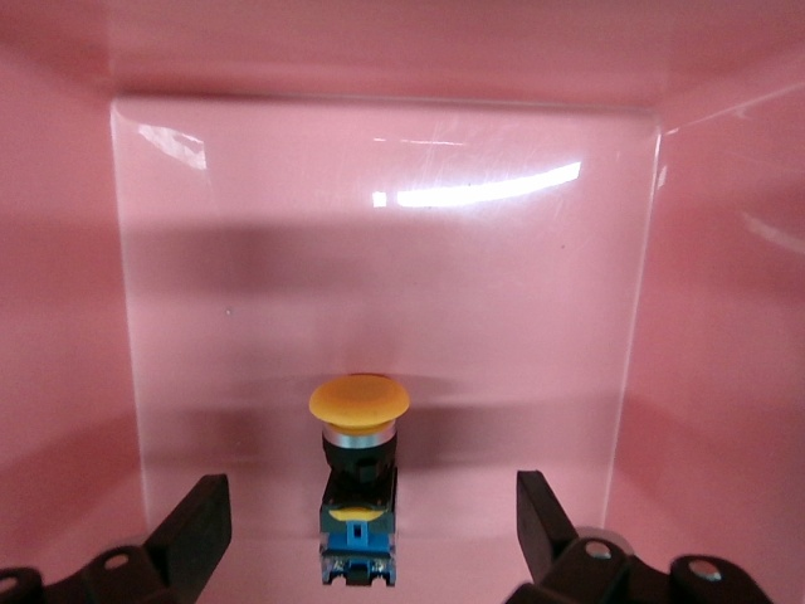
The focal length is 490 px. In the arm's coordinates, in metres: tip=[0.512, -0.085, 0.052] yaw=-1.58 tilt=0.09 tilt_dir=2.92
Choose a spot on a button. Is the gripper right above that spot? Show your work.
Button: at (359, 492)
Spot straight below the gripper: (377, 449)
Error right in the image ≈ -0.008 m
Error up in the image ≈ -0.018 m
Image right, in the arm's axes = (cos(yaw), sin(yaw)) = (cos(-1.58), sin(-1.58)) = (-0.009, -1.000)
Image up, in the arm's axes = (-sin(yaw), cos(yaw)) = (1.000, -0.009)
Move = error right × image right + error up × image up = -0.008 × (-0.009, -1.000) + (-0.018) × (1.000, -0.009) = (-0.018, 0.008) m
Goal = tip + move = (0.512, -0.085) + (-0.018, 0.008) = (0.494, -0.077) m
Length of the move = √((-0.018)² + 0.008²) = 0.01970 m
Lined up (within 0.02 m)? 0.01970 < 0.02, so yes
